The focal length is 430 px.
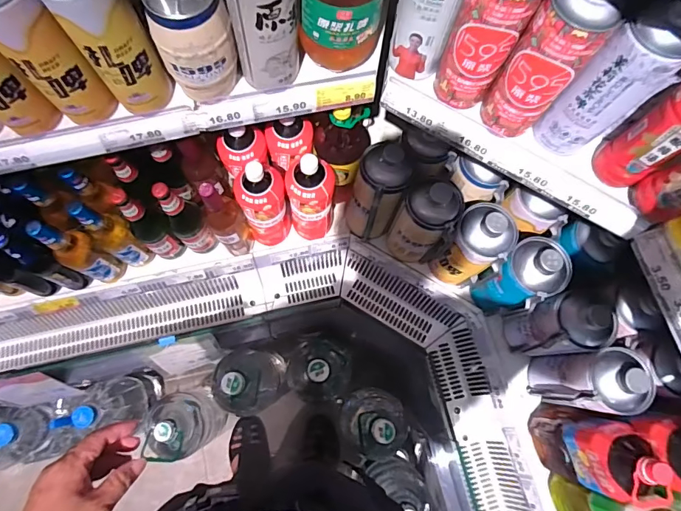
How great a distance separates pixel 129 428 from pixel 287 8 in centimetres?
51.5

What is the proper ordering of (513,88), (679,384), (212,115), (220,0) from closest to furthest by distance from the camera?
1. (220,0)
2. (513,88)
3. (212,115)
4. (679,384)

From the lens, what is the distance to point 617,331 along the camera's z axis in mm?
785

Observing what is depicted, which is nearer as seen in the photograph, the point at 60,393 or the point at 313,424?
the point at 60,393

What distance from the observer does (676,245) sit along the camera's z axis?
597 millimetres

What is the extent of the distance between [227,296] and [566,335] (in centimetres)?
71.4

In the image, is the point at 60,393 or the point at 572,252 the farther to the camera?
the point at 60,393

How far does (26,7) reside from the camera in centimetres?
42.2

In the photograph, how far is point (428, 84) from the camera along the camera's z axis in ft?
2.132

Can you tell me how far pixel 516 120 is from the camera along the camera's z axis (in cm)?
59.4

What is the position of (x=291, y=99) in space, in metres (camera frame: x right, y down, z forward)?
(-0.075, -0.233, 0.634)

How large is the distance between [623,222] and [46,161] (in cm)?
84.6

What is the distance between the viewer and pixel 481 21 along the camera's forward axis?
49.1 cm

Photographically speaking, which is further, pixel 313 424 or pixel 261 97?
pixel 313 424

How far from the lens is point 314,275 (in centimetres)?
106.8

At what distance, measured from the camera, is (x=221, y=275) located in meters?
0.975

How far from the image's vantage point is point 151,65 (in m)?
0.537

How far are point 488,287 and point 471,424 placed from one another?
34.2 cm

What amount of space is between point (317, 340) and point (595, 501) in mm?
708

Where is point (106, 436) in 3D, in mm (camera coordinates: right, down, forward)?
(-251, 193, 453)

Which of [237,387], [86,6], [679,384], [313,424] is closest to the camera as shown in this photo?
[86,6]

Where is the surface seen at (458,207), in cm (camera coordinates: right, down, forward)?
(21.4, -8.8, 79.8)

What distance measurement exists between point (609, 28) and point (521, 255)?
405mm
